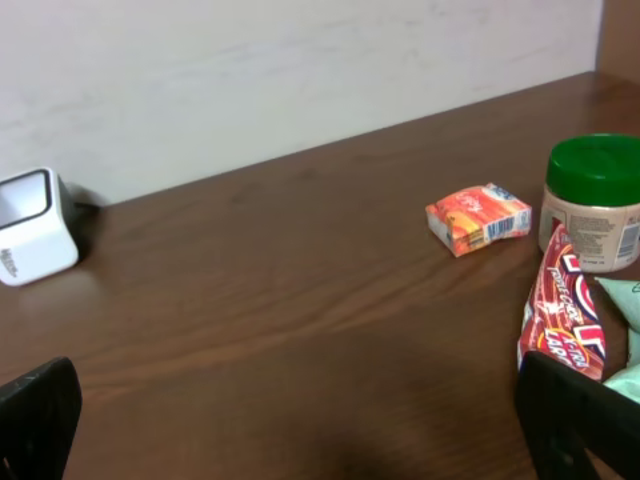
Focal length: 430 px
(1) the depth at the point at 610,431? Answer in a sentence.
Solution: The point at 610,431 lies at roughly 7.2 cm from the camera.
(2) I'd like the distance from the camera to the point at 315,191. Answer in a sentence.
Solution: In camera coordinates, the point at 315,191 has a depth of 50.9 cm.
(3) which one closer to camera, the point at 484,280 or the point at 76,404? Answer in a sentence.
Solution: Between the point at 484,280 and the point at 76,404, the one that comes first in depth is the point at 76,404.
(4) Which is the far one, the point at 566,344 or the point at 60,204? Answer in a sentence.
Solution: Of the point at 566,344 and the point at 60,204, the more distant from the viewpoint is the point at 60,204.
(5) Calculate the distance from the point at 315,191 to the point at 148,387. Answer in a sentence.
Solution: The vector from the point at 315,191 to the point at 148,387 has a length of 28.6 cm.
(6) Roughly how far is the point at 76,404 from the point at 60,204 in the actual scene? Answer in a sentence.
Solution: The point at 60,204 lies at a distance from the point at 76,404 of about 43.6 cm.
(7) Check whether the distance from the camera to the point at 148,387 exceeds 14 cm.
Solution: yes
